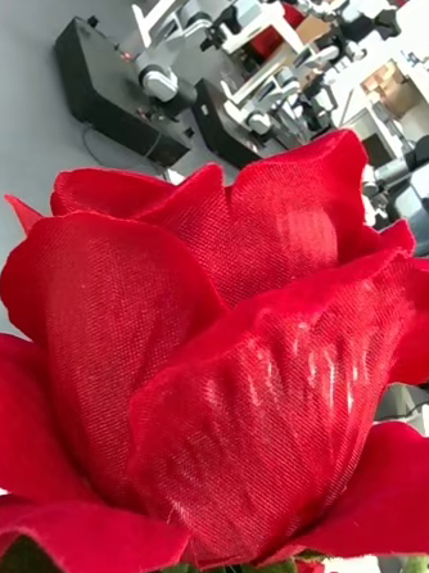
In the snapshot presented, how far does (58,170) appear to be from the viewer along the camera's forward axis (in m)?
2.179

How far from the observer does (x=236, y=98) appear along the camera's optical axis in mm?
4231

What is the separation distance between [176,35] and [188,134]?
0.645 m

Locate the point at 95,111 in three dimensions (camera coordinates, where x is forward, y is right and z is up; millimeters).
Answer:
(2488, -578, 852)

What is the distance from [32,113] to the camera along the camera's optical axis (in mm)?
2245

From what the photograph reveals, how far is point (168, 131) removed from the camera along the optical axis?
2771 millimetres

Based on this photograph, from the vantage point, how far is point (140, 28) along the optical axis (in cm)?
379.4

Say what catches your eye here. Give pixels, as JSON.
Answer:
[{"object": "red rose", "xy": [220, 373]}]

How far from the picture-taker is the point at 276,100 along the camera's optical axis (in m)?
3.968

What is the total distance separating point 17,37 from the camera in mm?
2460

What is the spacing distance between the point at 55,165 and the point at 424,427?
179.2cm

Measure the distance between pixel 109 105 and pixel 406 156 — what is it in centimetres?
140.1

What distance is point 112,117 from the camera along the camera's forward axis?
2539 millimetres

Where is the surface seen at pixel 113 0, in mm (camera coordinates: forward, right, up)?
(3684, -722, 2048)
